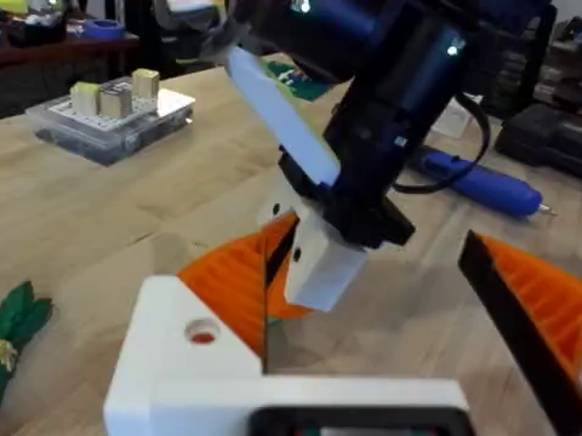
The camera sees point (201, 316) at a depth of 11 cm.
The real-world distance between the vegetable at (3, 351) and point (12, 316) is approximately 3 cm.
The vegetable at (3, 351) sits 27 cm from the camera.
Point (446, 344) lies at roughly 39 cm from the camera.
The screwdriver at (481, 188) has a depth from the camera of 60 cm.
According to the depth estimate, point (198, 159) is 58 cm from the camera.
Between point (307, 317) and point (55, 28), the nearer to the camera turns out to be point (307, 317).
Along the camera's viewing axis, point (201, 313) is 11 cm out.
